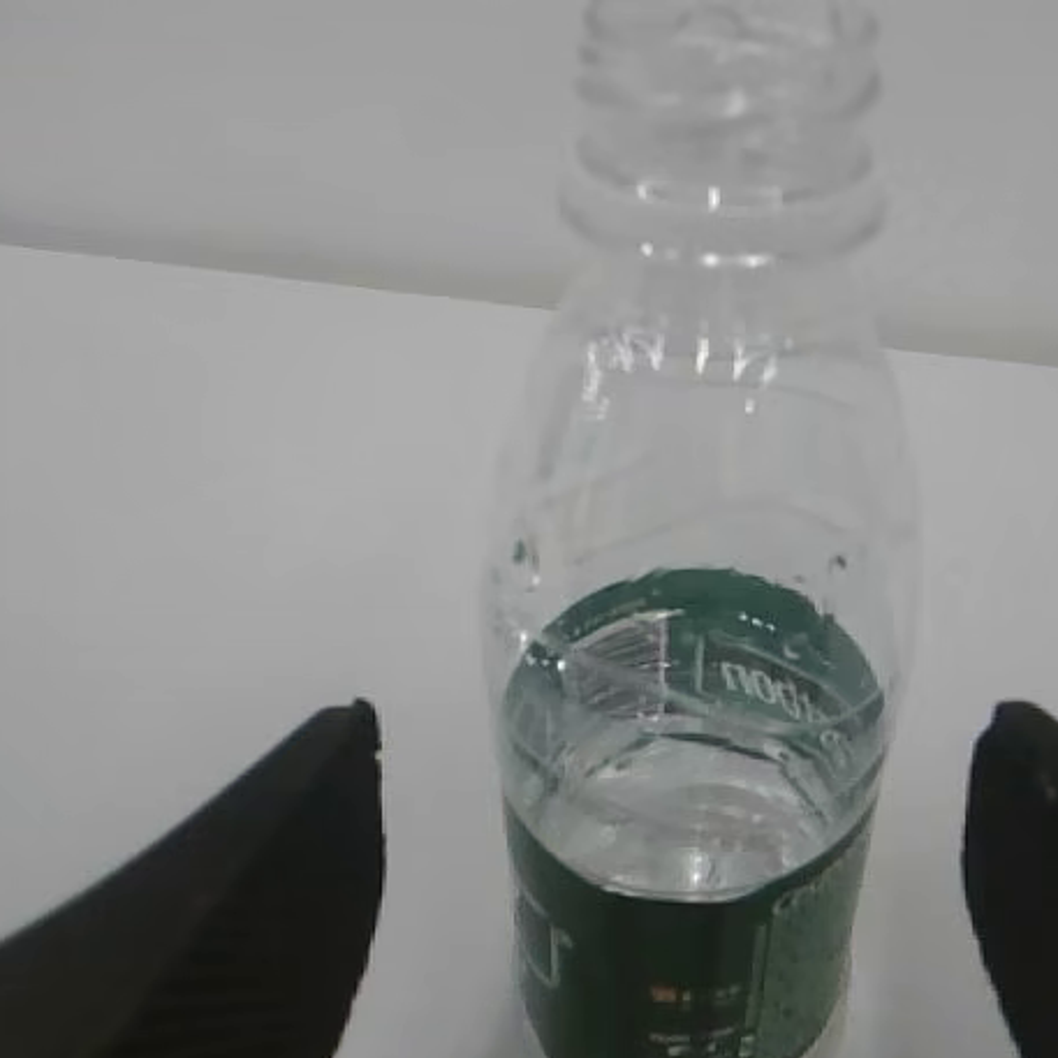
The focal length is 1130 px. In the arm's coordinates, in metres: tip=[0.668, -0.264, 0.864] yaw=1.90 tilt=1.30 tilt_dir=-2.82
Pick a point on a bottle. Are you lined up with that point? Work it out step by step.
Bottle: at (649, 950)
Where the gripper would land if lowered vertically: (653, 950)
Offset right in the picture: about 0.000 m
Offset up in the picture: about 0.002 m
Picture right, in the arm's axes = (cos(yaw), sin(yaw)) = (cos(1.90), sin(1.90)) = (-0.323, 0.946)
Picture up, in the arm's axes = (-sin(yaw), cos(yaw)) = (-0.946, -0.323)
Move = offset right * picture right + offset up * picture up = 0.000 * (-0.323, 0.946) + 0.002 * (-0.946, -0.323) = (-0.002, -0.001) m
Goal = tip + move = (0.668, -0.264) + (-0.002, -0.001) = (0.666, -0.265) m
Distance to move = sqrt((-0.002)^2 + (-0.001)^2) = 0.002 m
Lined up (within 0.02 m)? 0.002 < 0.02, so yes
